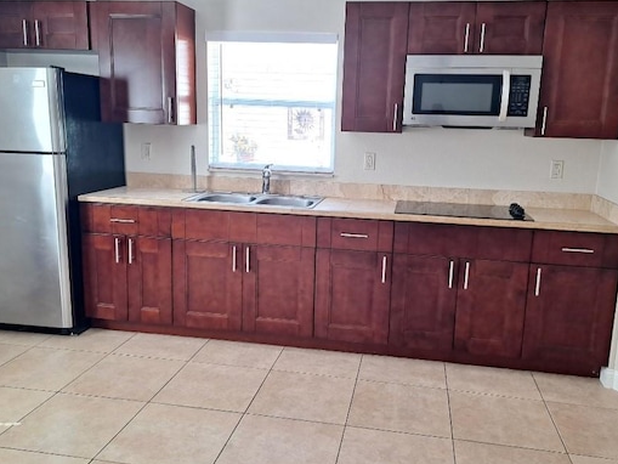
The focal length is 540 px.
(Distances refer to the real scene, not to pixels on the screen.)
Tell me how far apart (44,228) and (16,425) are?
1.30 metres

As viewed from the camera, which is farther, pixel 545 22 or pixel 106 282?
pixel 106 282

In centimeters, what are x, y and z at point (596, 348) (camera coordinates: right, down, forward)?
(161, 65, 303)

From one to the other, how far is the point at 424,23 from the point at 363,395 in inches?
83.2

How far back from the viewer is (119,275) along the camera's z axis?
3.55 metres

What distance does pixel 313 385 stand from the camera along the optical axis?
294 cm

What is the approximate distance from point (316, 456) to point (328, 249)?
126cm

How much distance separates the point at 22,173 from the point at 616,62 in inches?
137

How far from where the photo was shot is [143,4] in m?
3.38

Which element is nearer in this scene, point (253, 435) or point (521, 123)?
point (253, 435)

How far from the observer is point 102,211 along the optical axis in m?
3.48

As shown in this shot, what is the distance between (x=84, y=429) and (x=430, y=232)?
2.03m

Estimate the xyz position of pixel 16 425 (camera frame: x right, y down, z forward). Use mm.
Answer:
(-1324, 877, 2486)

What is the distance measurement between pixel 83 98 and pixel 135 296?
1.29 metres

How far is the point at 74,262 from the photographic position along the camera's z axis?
3.51 m

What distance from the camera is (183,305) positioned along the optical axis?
11.5 feet

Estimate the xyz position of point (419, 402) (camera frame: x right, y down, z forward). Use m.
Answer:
(0.57, 0.87, 2.79)

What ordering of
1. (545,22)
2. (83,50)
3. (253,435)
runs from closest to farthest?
1. (253,435)
2. (545,22)
3. (83,50)

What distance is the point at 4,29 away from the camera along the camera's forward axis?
3.59m

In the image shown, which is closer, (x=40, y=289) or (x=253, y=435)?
(x=253, y=435)

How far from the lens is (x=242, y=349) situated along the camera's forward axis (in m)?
3.40

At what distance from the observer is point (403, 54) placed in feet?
10.5

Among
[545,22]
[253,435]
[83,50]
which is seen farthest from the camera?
[83,50]
